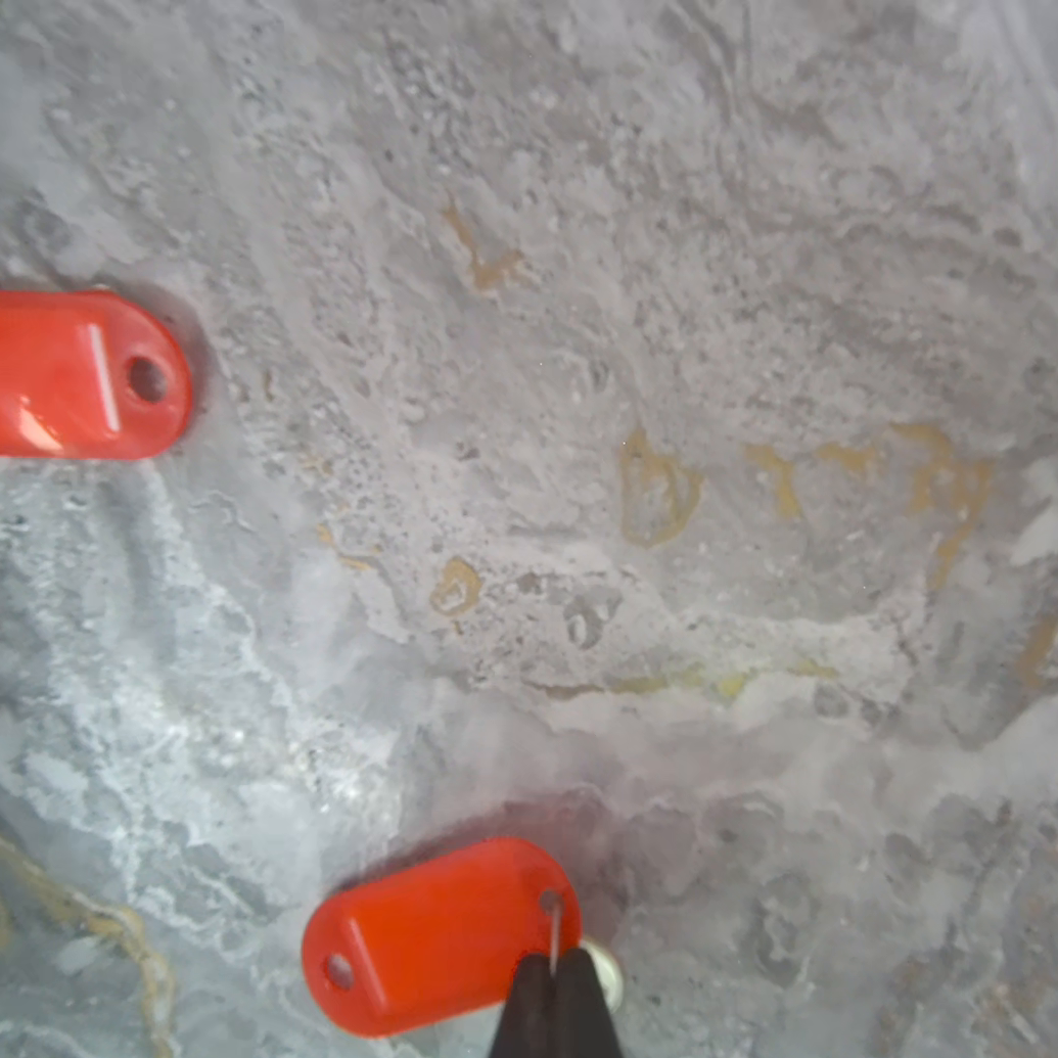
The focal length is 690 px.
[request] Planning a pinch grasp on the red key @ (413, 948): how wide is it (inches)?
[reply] 0.9 inches
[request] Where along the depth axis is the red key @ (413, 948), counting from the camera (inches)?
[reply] 4.2 inches
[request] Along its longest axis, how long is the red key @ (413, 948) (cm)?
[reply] 4.5 centimetres
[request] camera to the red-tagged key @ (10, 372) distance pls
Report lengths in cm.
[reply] 10.1 centimetres
